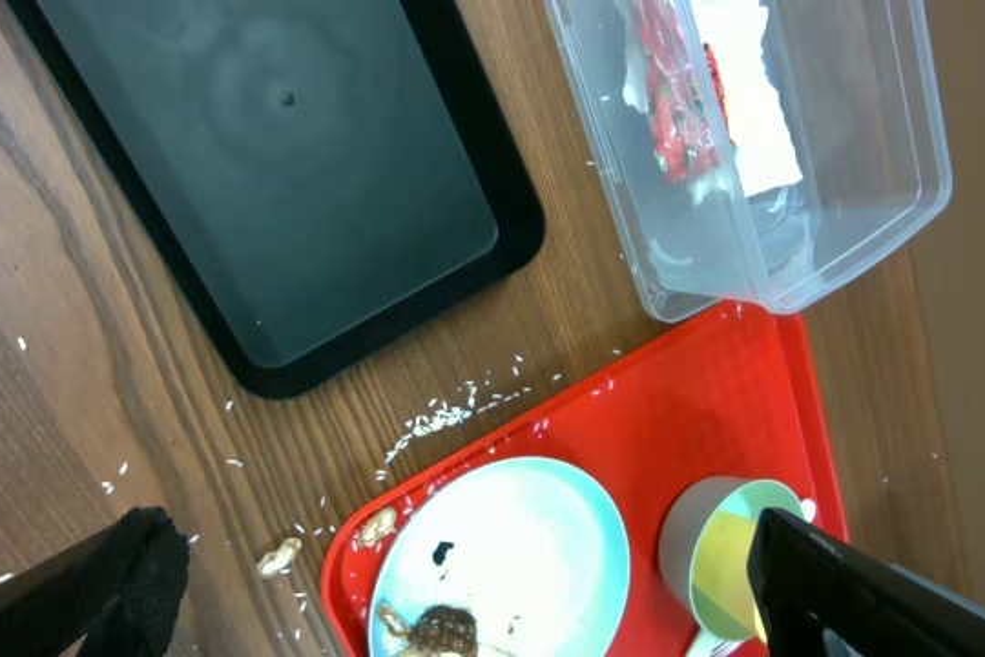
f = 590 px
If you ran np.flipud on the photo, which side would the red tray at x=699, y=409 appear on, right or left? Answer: right
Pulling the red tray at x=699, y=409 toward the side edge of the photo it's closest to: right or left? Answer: right
